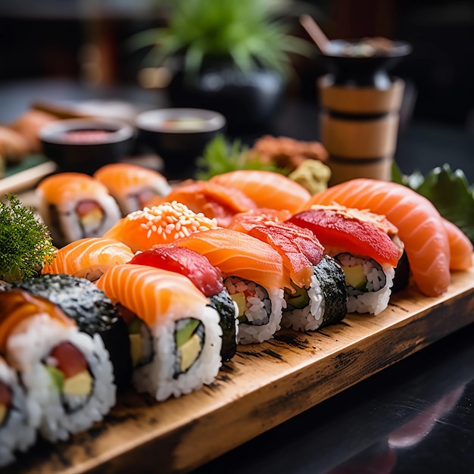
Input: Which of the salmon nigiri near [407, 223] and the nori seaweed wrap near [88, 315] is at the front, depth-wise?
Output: nori seaweed wrap
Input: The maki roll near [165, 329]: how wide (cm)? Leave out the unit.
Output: 3.3
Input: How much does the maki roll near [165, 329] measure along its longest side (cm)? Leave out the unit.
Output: 5.3
